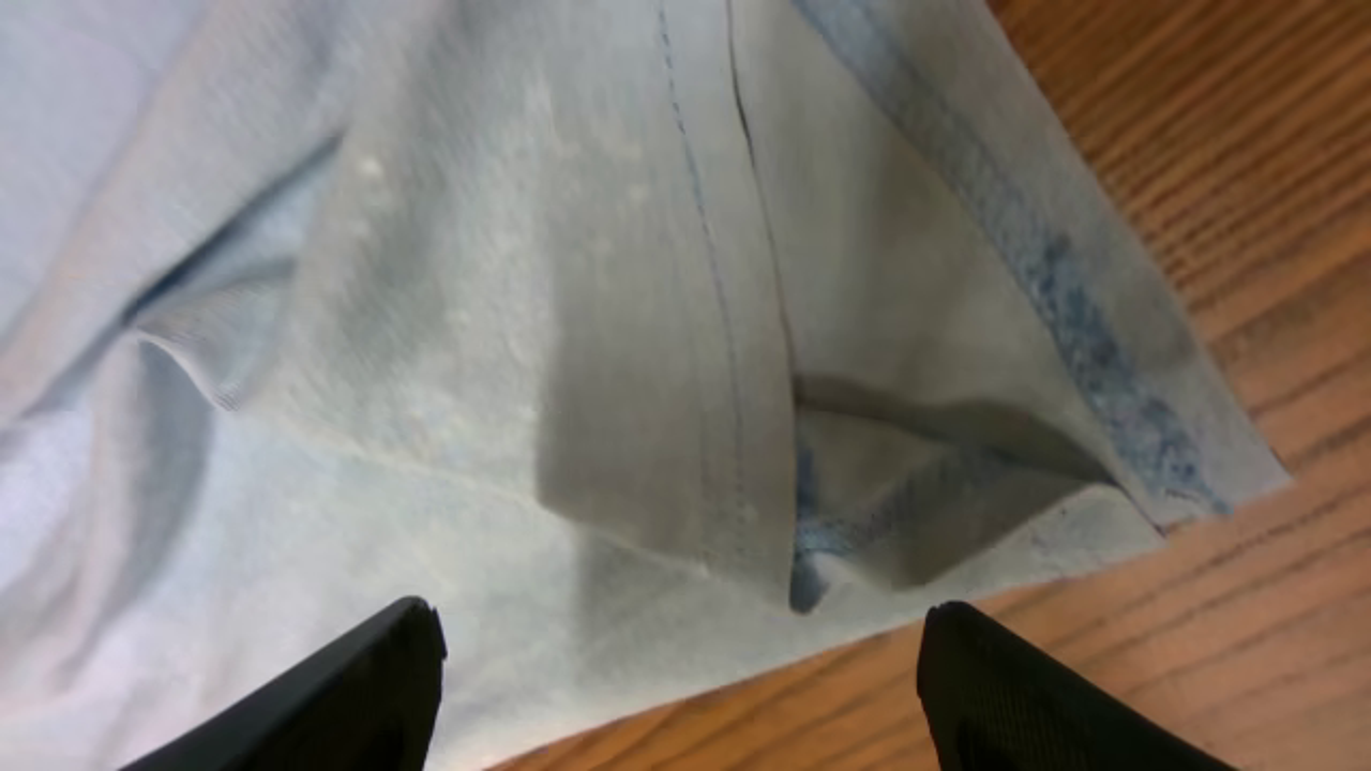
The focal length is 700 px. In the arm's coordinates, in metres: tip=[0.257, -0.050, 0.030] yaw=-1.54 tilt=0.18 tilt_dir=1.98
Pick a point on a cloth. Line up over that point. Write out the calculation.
Cloth: pixel (611, 320)
Where the gripper would land: (712, 487)
Gap right in the image ≈ -0.018 m
Gap up in the image ≈ 0.029 m
Image right, in the arm's axes = (cos(yaw), sin(yaw)) = (cos(-1.54), sin(-1.54)) = (0.031, -1.000)
Image up, in the arm's axes = (-sin(yaw), cos(yaw)) = (1.000, 0.031)
Move = gap right * image right + gap up * image up = -0.018 * (0.031, -1.000) + 0.029 * (1.000, 0.031) = (0.028, 0.019) m
New position = tip + move = (0.257, -0.050) + (0.028, 0.019) = (0.285, -0.031) m
Length of the move = sqrt(0.028^2 + 0.019^2) = 0.034 m
Lined up to begin with (within 0.02 m)? 0.034 >= 0.02, so no
